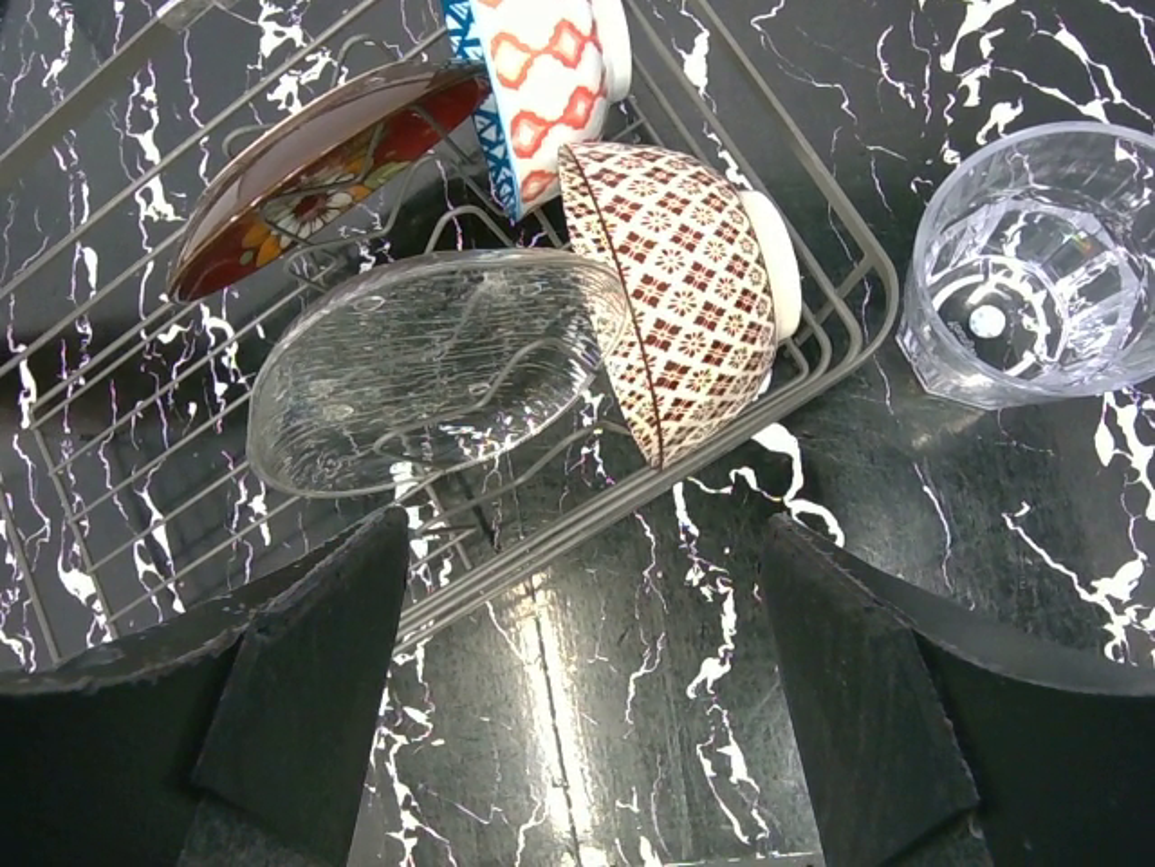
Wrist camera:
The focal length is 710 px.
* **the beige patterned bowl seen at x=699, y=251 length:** 9 cm
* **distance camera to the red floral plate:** 23 cm
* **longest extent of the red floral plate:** 12 cm
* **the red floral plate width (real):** 4 cm
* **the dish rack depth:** 35 cm
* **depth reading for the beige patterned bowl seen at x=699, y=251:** 22 cm
